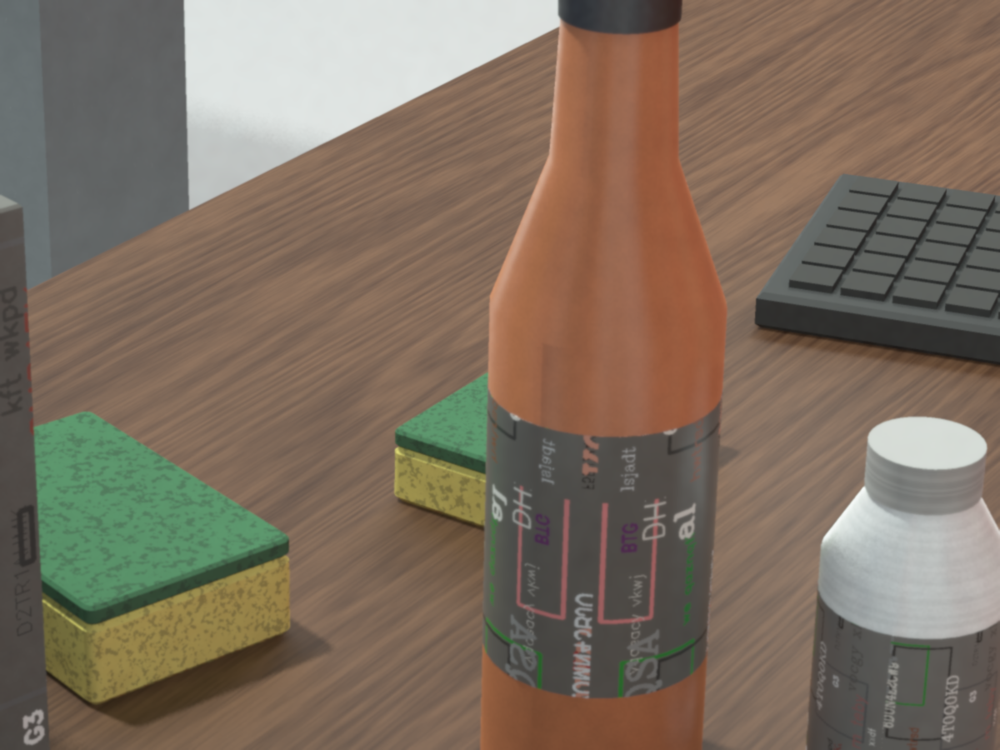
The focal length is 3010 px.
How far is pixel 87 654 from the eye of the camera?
0.83 m

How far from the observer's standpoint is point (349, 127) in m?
3.60

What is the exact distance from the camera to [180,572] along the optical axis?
84.6 cm

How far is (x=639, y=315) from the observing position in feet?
2.40

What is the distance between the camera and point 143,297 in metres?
1.10

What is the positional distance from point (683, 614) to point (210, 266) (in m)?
0.40

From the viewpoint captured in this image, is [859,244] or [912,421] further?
[859,244]

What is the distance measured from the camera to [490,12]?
13.154 feet

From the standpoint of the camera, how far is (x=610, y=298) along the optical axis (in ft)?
2.40

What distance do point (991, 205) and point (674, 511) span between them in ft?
1.43

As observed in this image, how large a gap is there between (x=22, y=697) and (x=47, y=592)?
60 millimetres

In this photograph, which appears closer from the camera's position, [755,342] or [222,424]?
[222,424]

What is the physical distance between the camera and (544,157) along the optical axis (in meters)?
1.24

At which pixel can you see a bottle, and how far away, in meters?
(910, 600), 0.755 meters

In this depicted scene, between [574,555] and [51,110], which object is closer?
[574,555]

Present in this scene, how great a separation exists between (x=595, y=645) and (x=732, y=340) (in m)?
0.32

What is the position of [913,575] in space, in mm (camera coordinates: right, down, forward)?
(104, 50, 755)

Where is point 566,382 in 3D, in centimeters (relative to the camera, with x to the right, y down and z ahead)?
(1.6, 0.2, 73.8)
